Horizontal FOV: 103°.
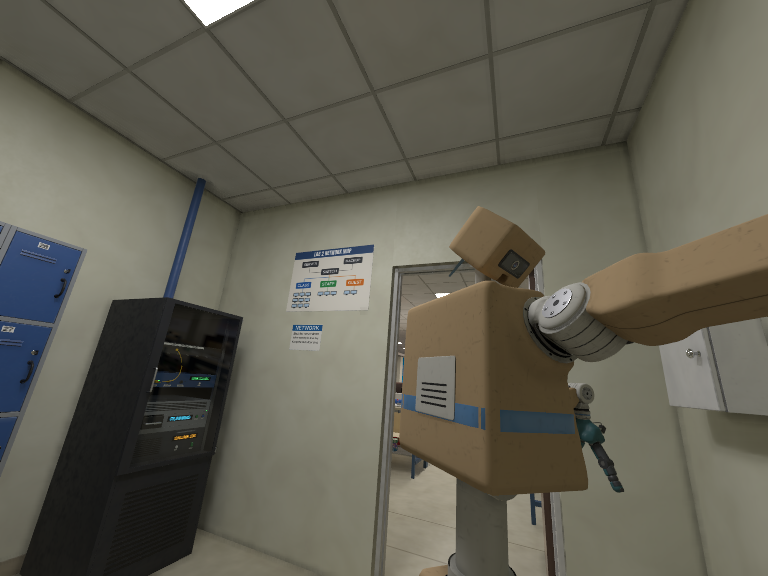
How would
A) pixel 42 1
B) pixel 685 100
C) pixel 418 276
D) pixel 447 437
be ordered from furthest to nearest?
pixel 418 276, pixel 42 1, pixel 685 100, pixel 447 437

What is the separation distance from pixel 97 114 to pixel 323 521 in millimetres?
3194

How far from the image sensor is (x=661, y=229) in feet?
5.248

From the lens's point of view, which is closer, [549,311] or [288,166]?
[549,311]

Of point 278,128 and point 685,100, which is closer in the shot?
point 685,100

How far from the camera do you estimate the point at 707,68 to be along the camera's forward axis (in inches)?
46.61

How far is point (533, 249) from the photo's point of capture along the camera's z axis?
2.332 feet

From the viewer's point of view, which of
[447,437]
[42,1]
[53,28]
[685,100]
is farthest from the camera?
[53,28]

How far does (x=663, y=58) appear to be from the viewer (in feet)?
4.923

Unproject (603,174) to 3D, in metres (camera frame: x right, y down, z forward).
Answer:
(1.437, -0.743, 1.995)

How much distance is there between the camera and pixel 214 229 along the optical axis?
9.887ft

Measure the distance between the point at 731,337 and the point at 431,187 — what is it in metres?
1.925

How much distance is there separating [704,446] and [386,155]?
2.382 metres

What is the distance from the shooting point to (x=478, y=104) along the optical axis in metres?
1.827

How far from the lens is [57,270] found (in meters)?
1.621

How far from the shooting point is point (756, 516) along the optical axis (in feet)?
3.421

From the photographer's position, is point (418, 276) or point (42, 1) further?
point (418, 276)

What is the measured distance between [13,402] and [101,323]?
31.01 inches

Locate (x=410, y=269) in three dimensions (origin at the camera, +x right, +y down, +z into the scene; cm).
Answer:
(20.8, -14.5, 239.1)

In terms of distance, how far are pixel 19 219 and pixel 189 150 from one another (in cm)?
110.2

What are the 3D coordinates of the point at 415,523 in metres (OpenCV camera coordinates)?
(0.283, 2.119, 2.742)

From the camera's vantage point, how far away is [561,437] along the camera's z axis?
1.718 feet

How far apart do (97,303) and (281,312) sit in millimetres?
1240
